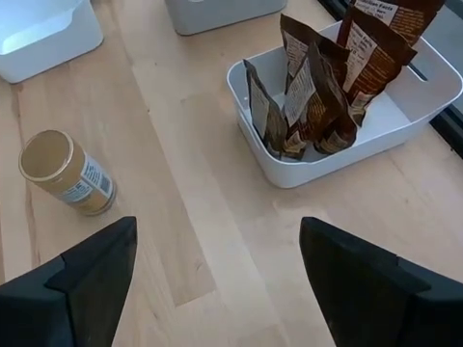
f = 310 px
1. A person stands in front of the camera, facing it. Which of their hands, right or left, is farther from the tan jar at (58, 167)?
Left
2. Suppose the tan jar is slid to the right in the camera's view while the gripper stays still. Relative to the gripper, is the tan jar moving away from it or toward it?
Toward it
